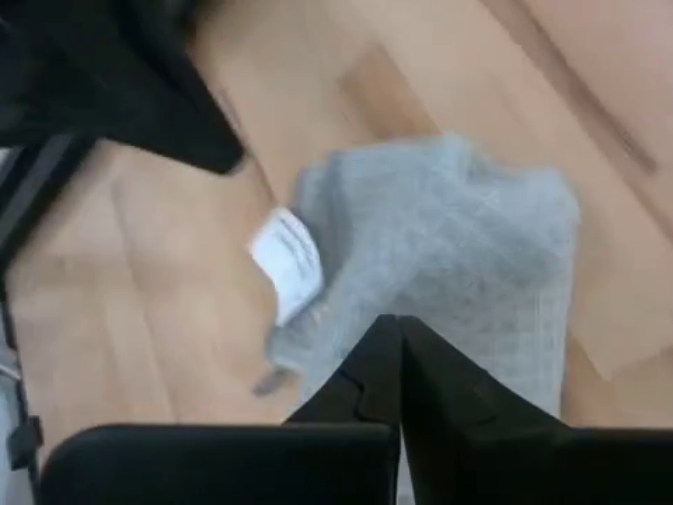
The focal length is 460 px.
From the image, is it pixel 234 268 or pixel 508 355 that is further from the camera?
pixel 234 268

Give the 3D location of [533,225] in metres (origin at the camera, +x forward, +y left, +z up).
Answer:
(0.163, -0.072, 0.010)

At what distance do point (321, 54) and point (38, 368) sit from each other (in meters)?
0.367

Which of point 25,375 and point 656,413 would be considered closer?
point 656,413

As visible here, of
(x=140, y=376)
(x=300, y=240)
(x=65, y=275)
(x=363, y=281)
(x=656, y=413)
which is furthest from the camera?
(x=65, y=275)

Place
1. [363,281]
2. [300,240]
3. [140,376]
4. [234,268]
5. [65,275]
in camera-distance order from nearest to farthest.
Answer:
[363,281], [300,240], [234,268], [140,376], [65,275]

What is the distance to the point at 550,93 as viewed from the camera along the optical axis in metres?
0.174

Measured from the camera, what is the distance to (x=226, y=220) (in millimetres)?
280

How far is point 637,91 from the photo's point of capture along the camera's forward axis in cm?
15.6

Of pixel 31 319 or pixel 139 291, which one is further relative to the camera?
pixel 31 319

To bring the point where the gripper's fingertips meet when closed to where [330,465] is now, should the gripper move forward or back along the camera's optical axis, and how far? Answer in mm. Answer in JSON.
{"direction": "back", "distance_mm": 73}

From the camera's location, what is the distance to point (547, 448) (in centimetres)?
4.0

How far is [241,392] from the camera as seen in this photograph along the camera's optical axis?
0.854 ft

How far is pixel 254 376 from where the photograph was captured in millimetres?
255

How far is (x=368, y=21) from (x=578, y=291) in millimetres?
165

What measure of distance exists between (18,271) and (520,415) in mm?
515

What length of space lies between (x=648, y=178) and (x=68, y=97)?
0.645ft

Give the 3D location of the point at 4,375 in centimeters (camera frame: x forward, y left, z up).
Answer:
(43.1, 30.4, -11.3)

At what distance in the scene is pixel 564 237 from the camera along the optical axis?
0.524 feet

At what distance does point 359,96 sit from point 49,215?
0.336 meters

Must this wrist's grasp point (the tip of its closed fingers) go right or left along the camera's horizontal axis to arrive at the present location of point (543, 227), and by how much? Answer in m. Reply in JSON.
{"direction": "right", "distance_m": 0.059}

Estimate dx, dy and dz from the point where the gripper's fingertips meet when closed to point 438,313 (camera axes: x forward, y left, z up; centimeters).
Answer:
(6.7, -2.3, -0.5)

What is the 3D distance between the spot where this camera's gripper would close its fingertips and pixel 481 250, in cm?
7.4

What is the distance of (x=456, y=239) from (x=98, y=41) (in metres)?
0.137

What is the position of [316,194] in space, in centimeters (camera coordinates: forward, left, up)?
(22.0, 0.9, 2.8)

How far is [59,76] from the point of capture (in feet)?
0.467

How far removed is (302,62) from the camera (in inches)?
10.04
